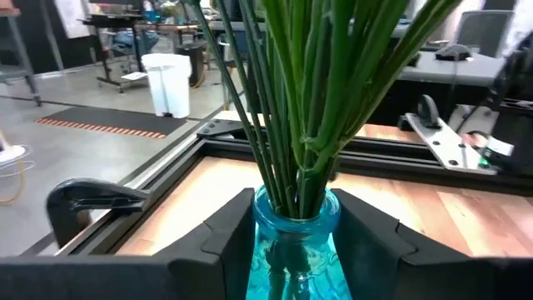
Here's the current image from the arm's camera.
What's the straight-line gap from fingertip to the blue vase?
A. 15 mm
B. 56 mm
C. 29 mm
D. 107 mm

C.

